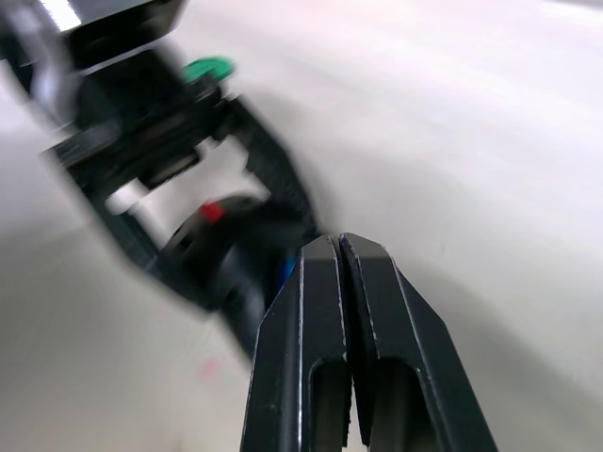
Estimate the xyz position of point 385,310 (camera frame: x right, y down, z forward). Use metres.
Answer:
(0.015, 0.015, 0.065)

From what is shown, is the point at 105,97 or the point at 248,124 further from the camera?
the point at 248,124

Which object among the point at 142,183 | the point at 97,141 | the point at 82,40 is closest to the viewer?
the point at 82,40

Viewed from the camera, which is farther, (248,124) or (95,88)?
(248,124)

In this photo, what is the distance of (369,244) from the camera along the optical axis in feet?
0.28

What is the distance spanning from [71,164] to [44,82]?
1.40 inches

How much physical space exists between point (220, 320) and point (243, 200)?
5.6 cm

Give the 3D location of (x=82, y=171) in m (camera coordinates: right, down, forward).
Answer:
(-0.089, -0.021, 0.150)

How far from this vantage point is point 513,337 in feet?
0.45

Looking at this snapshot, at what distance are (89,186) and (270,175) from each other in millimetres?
77

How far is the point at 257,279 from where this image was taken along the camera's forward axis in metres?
0.14

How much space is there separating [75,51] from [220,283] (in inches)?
3.86

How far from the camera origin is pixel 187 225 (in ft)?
0.57

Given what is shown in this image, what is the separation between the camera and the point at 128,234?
0.461 ft

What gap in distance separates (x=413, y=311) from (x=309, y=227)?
95 millimetres

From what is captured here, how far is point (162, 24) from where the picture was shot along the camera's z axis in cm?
14.2

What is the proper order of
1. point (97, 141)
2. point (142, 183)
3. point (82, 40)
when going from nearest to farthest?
1. point (82, 40)
2. point (97, 141)
3. point (142, 183)

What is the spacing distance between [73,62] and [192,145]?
67 millimetres

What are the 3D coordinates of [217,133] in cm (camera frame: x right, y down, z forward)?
(-4.4, -4.7, 19.5)

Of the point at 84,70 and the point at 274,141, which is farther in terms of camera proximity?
the point at 274,141

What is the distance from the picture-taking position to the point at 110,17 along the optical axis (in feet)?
0.40

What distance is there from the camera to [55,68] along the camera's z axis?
5.32 inches

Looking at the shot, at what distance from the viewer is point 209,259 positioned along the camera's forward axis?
0.15 metres
